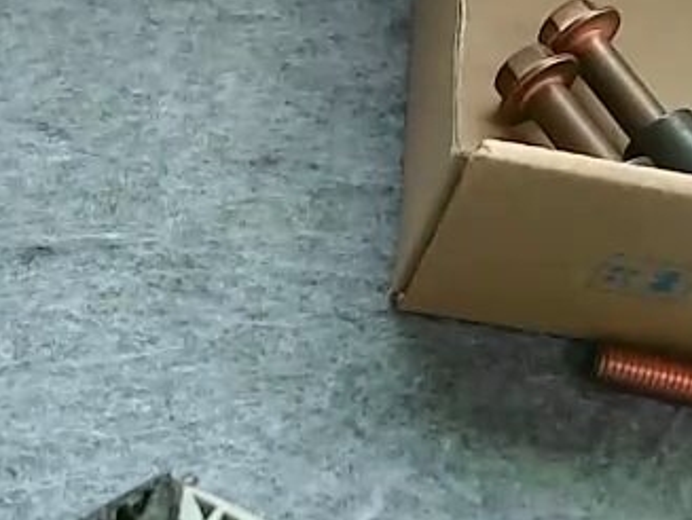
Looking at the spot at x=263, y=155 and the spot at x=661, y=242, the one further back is the spot at x=263, y=155.
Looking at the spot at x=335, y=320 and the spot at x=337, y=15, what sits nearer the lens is the spot at x=335, y=320.
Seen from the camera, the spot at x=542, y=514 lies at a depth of one hundred ninety-two millimetres.
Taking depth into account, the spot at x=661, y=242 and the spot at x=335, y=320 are sixty-seven millimetres apart.
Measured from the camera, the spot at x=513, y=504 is one hundred ninety-two millimetres away.
